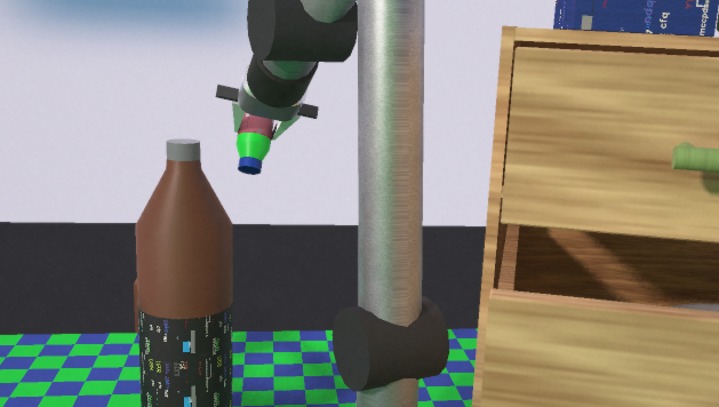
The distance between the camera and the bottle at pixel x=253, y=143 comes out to 1016 millimetres.
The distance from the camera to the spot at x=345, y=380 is 741 millimetres.
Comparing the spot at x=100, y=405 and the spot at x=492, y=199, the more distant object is the spot at x=100, y=405.
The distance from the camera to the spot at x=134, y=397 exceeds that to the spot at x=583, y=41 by 398 millimetres.
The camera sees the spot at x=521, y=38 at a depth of 500 millimetres.
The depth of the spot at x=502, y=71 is 507 millimetres.
